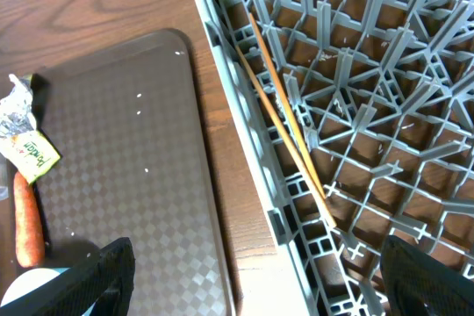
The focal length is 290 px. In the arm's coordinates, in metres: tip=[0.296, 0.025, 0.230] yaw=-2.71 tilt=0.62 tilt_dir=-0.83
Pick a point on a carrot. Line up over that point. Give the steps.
Carrot: pixel (29, 242)
Where the gripper would land: (304, 219)
Gap right in the picture ≈ -0.357 m
Gap up in the picture ≈ -0.037 m
Picture right, in the arm's axes = (cos(yaw), sin(yaw)) = (cos(-2.71), sin(-2.71)) = (-0.908, -0.418)
Picture up, in the arm's axes = (-sin(yaw), cos(yaw)) = (0.418, -0.908)
Move = gap right · picture right + gap up · picture up = -0.357 · (-0.908, -0.418) + (-0.037) · (0.418, -0.908) = (0.309, 0.183) m
Target = tip + move = (0.296, 0.025) + (0.309, 0.183) = (0.605, 0.208) m
Distance to move = √(0.309² + 0.183²) = 0.359 m
Lined up already (within 0.02 m)? 0.359 ≥ 0.02, so no
